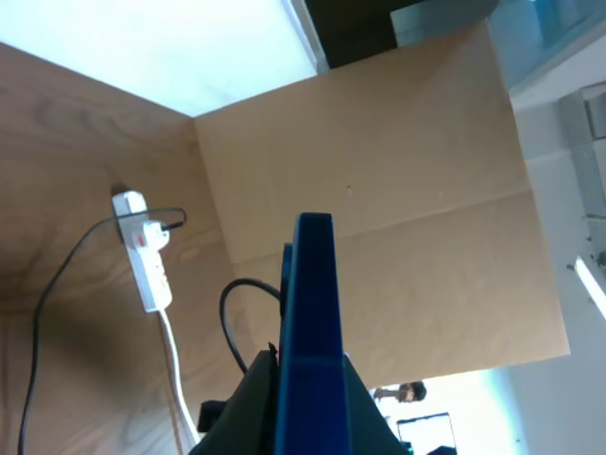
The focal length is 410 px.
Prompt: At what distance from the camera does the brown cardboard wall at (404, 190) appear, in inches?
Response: approximately 39.2 inches

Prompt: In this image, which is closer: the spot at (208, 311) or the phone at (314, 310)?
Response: the phone at (314, 310)

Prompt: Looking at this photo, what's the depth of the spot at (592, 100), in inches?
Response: approximately 111.7 inches

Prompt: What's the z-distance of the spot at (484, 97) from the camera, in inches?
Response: approximately 36.6 inches

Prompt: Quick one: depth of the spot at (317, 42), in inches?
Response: approximately 35.8 inches

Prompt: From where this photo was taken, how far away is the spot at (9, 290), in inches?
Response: approximately 18.2 inches

